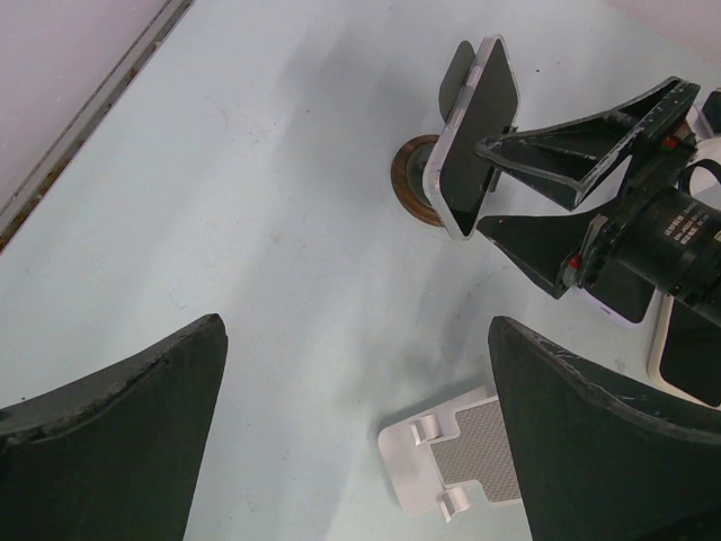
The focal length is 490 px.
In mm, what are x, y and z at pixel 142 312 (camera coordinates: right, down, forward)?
(-163, 32, 360)

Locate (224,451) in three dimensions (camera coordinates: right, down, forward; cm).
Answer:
(-9.7, 12.9, 34.4)

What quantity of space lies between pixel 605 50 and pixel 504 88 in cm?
27.7

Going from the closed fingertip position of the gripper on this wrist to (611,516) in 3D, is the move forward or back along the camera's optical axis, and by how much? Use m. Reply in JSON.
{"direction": "back", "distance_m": 0.074}

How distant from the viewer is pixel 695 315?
1.510 ft

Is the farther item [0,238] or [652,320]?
[652,320]

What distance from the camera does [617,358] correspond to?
43.9 centimetres

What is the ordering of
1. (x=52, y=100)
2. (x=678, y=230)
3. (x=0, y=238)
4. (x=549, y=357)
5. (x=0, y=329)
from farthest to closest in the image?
(x=52, y=100)
(x=0, y=238)
(x=0, y=329)
(x=678, y=230)
(x=549, y=357)

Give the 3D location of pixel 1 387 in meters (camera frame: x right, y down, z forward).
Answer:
(-0.244, 0.079, 0.325)

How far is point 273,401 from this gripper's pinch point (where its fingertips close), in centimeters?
23.6

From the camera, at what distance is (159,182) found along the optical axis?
15.48 inches

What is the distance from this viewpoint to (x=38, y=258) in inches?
13.98

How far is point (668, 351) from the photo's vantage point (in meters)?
0.441

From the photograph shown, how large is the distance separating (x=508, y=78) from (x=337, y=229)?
184 millimetres

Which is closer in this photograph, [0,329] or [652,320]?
[0,329]

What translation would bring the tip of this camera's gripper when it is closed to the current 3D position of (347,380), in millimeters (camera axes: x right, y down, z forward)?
(-8, 68, 230)

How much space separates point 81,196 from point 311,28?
26.7cm

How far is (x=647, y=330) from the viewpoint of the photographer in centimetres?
45.5

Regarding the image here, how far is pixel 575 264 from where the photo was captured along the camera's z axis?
12.62 inches

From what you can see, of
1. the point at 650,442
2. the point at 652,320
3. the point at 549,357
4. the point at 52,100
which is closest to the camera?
the point at 650,442

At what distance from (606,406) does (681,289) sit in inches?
10.12

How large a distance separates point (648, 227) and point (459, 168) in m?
0.122

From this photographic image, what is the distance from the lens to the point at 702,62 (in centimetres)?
59.9

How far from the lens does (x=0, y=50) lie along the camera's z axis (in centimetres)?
32.7

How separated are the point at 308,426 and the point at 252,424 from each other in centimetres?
4.1

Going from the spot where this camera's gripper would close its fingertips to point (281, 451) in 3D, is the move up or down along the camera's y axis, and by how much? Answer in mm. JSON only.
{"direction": "down", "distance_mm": 114}

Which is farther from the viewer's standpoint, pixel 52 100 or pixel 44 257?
pixel 52 100
